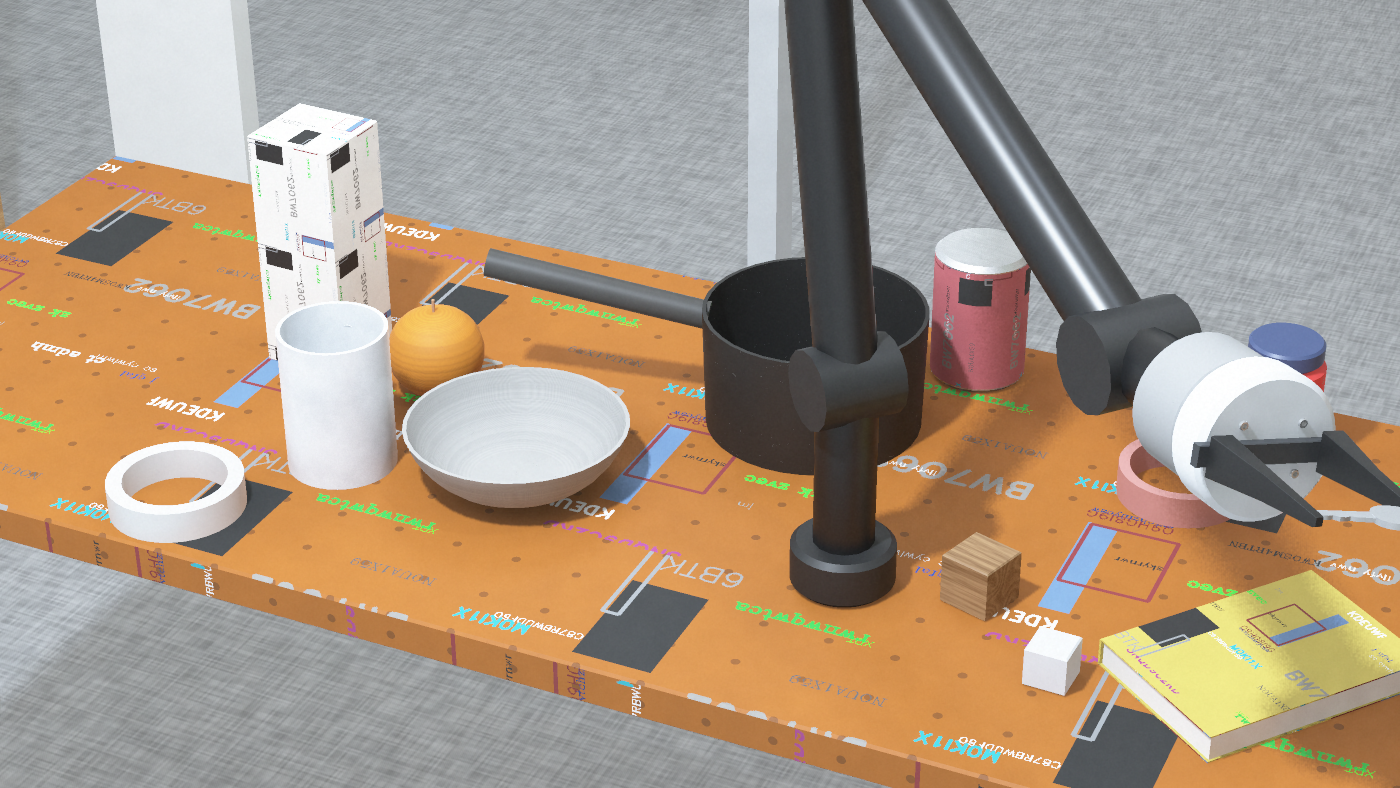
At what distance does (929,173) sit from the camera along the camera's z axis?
411.1 centimetres

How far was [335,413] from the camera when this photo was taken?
1.88 m

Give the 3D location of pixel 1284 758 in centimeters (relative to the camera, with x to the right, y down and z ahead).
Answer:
(36.6, 22.8, 164.0)

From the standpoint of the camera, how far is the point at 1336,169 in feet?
13.51

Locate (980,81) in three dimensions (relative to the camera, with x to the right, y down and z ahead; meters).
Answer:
(0.161, -0.179, 1.501)

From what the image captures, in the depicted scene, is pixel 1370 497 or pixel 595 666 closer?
pixel 1370 497

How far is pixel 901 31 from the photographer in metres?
1.53

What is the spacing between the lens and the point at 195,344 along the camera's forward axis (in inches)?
82.89

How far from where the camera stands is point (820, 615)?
1776 mm

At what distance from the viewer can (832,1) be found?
1.63 meters

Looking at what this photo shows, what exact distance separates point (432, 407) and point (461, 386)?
0.03 metres

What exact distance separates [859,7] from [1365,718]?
10.400 feet

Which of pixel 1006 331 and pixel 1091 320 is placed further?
pixel 1006 331

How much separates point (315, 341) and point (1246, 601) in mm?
699

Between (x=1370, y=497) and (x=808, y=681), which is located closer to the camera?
(x=1370, y=497)

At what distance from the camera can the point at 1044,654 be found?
1688mm

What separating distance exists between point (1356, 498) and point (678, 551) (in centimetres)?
49.6

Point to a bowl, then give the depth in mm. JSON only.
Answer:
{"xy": [516, 435], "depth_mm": 1966}
